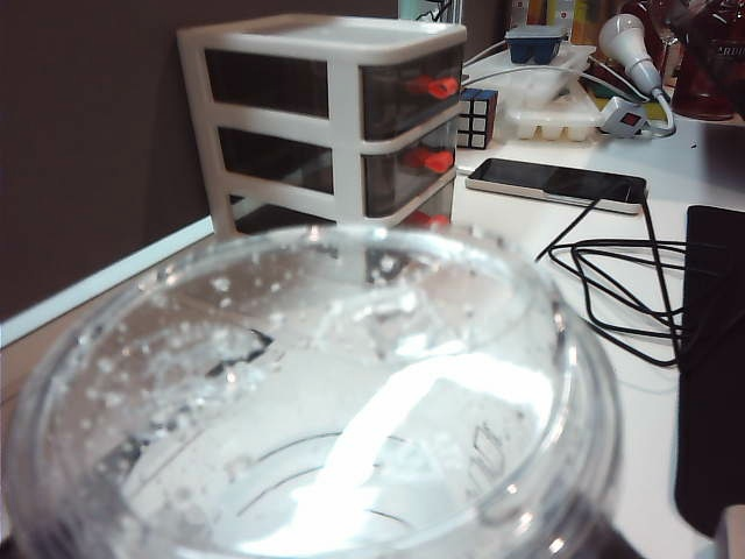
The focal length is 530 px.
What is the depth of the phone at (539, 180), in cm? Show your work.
Physical size ~ 16.1 cm
Opposite edges: (474, 171), (644, 197)
Size in the image = sqrt((644 - 474)**2 + (197 - 171)**2) = 172 px
Distance from the camera = focal length * physical size / size in the image = 530 * 16.1 / 172 = 49.6 cm
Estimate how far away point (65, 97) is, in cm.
30.6
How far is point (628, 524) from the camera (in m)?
0.220
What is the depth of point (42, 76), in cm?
29.1
